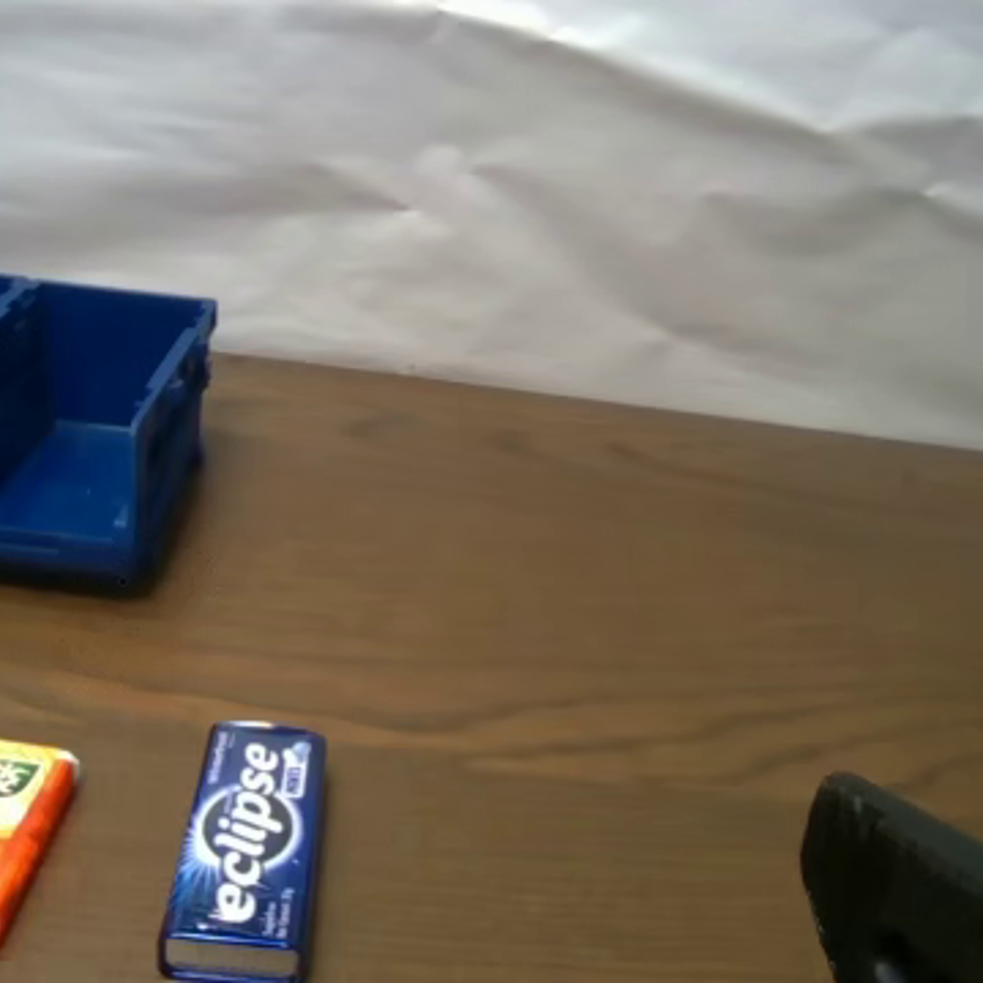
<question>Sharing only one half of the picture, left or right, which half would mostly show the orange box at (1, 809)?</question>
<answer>left</answer>
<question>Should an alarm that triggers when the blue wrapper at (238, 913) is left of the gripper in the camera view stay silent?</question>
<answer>no</answer>
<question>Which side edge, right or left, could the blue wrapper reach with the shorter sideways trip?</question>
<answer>left</answer>
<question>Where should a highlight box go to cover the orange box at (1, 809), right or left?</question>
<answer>left</answer>
